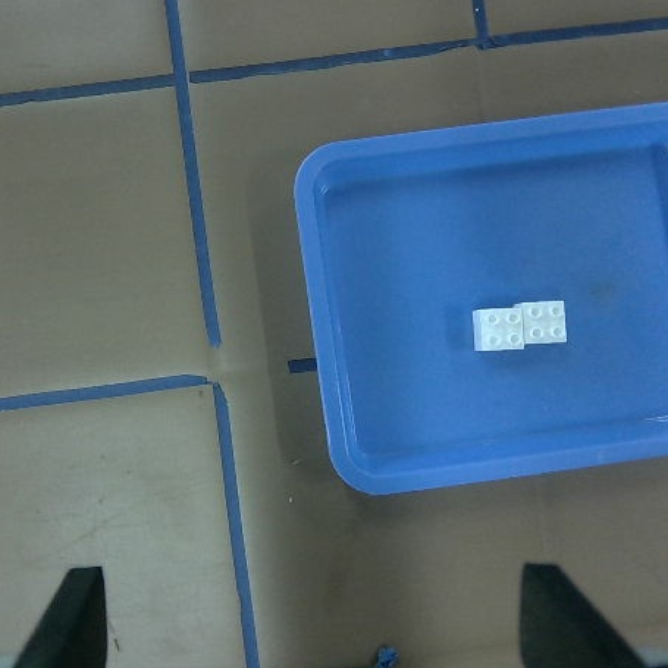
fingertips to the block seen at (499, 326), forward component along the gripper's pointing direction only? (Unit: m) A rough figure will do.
0.36
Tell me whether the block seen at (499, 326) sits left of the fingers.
no
